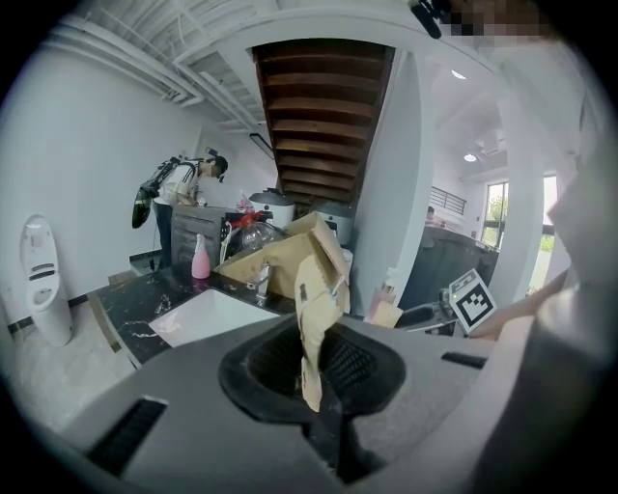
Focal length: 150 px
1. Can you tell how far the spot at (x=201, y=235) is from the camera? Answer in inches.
21.3 in
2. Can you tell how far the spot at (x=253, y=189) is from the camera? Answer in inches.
145.7 in
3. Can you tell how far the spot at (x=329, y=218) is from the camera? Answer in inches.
60.8 in
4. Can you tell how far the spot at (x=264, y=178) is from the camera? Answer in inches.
150.2 in
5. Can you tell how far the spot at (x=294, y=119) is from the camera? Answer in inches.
60.2 in
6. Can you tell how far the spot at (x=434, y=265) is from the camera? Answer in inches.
29.4 in
